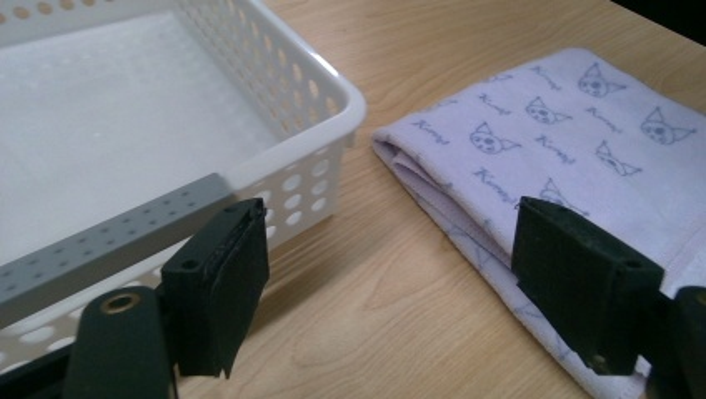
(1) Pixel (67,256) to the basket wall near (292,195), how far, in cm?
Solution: 8.5 centimeters
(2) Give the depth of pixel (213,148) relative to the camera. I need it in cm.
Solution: 23.2 centimeters
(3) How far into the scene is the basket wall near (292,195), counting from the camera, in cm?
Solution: 16.4 centimeters
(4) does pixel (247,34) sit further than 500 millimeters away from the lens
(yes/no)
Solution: no
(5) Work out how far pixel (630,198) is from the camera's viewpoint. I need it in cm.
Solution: 20.4 centimeters
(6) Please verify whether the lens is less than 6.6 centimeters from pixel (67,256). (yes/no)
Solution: no
